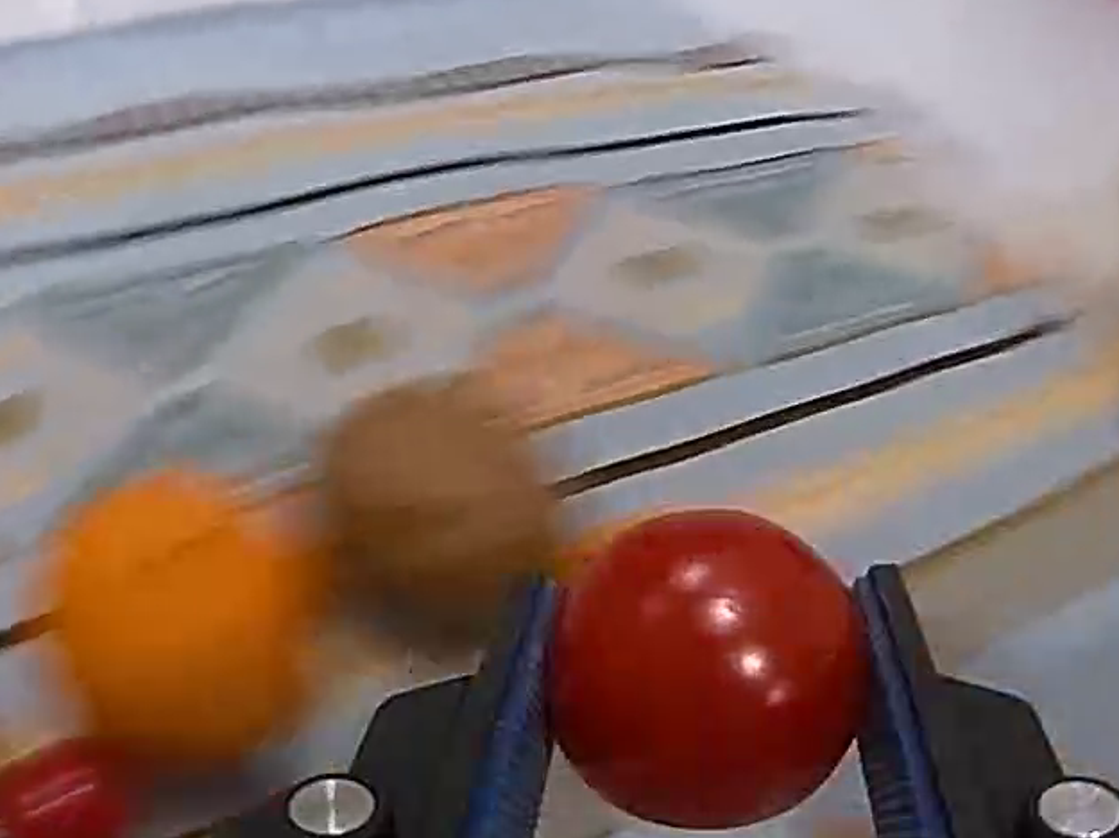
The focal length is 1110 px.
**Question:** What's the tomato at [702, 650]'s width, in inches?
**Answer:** 1.2 in

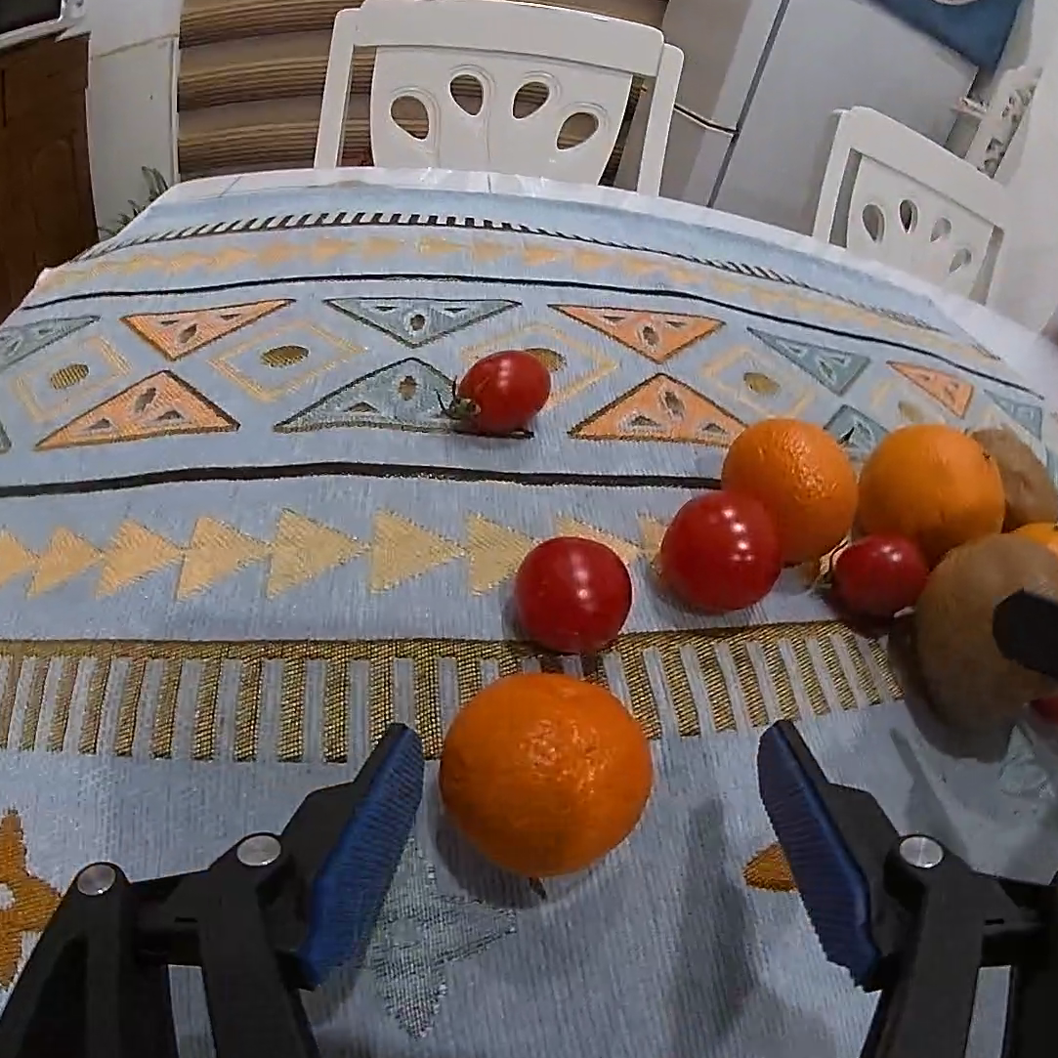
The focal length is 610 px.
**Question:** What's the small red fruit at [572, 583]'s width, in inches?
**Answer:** 1.1 in

